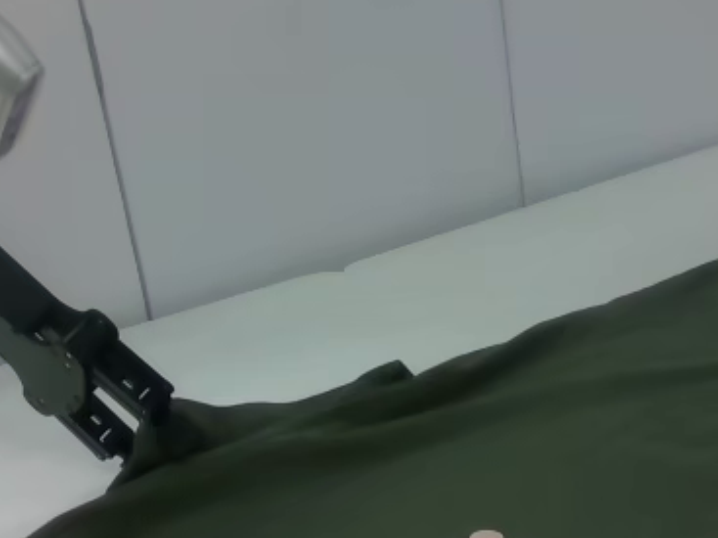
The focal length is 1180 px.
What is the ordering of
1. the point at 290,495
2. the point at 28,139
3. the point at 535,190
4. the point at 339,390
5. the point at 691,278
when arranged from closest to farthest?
the point at 290,495 → the point at 339,390 → the point at 691,278 → the point at 28,139 → the point at 535,190

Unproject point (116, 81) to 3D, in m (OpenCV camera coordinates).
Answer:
(-0.187, -0.145, 0.921)

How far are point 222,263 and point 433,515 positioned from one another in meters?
0.52

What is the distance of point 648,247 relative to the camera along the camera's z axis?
892mm

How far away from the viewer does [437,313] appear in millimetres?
819

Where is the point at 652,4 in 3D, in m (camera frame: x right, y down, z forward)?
(0.285, -0.256, 1.176)

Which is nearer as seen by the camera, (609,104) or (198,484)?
(198,484)

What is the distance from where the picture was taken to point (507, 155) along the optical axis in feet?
3.66

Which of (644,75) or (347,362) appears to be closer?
(347,362)

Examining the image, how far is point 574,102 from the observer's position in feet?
3.76

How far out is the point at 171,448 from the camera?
1.946 feet

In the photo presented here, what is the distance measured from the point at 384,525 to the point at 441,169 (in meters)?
0.62

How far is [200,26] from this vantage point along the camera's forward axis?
949mm

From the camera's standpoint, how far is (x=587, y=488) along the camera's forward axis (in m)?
0.50

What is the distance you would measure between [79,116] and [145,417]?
1.250ft

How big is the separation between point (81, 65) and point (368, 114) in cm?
25.5

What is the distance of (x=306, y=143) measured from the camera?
1.01 metres

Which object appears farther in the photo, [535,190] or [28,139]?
[535,190]

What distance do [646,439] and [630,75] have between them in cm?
70.0

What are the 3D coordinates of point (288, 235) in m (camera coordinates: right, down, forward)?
(-0.060, -0.028, 1.010)

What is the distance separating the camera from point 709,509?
46.8 cm

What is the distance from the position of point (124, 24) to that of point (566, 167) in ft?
1.49

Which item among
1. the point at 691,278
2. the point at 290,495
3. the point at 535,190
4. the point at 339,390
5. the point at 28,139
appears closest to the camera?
the point at 290,495
